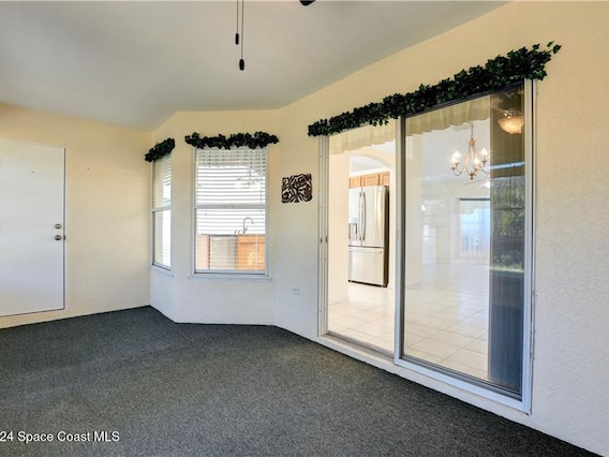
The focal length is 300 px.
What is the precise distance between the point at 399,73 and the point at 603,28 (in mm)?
1250

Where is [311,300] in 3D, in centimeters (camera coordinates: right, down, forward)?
(8, 79, 332)

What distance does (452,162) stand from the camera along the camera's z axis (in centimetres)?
240

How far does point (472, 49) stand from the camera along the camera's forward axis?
207cm

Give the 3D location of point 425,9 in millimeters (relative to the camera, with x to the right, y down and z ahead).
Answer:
(804, -1457, 1983)

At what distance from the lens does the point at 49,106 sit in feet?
12.5

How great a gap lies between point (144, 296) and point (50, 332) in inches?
48.8

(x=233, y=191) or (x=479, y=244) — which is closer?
(x=479, y=244)

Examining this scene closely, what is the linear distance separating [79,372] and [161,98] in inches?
112

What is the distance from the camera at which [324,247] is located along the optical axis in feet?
10.7

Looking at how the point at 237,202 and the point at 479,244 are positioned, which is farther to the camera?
the point at 237,202

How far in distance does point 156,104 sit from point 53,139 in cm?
156

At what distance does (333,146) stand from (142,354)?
3.09 metres

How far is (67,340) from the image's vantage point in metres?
3.33

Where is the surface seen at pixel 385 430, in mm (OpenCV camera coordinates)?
(492, 1221, 1813)

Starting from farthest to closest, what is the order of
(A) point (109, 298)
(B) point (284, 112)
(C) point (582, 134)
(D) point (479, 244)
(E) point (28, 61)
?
1. (A) point (109, 298)
2. (B) point (284, 112)
3. (E) point (28, 61)
4. (D) point (479, 244)
5. (C) point (582, 134)

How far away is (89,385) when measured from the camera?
238 centimetres

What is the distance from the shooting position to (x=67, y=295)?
13.6 ft

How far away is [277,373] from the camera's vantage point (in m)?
2.53

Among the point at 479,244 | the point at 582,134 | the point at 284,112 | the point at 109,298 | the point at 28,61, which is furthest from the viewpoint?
the point at 109,298

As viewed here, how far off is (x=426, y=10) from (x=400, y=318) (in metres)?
2.28

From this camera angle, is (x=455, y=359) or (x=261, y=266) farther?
(x=261, y=266)

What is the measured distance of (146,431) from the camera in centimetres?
184
